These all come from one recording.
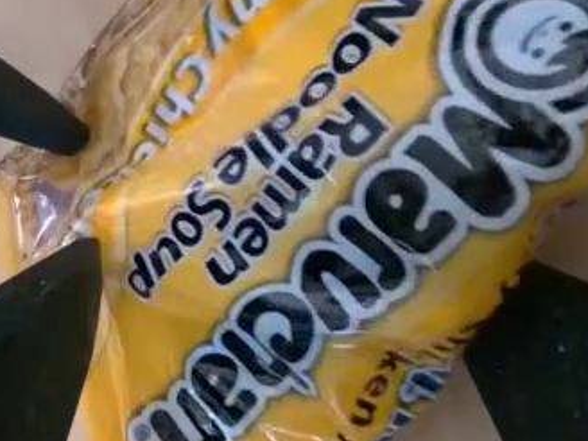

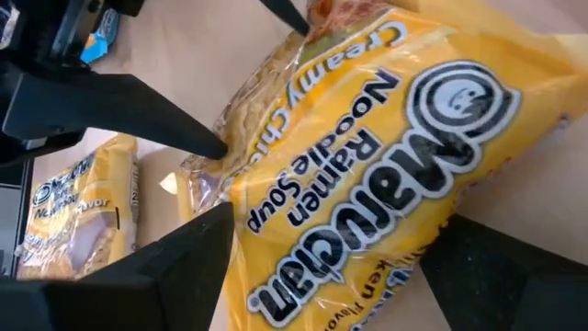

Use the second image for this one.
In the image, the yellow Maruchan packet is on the right.
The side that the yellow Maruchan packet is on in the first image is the right.
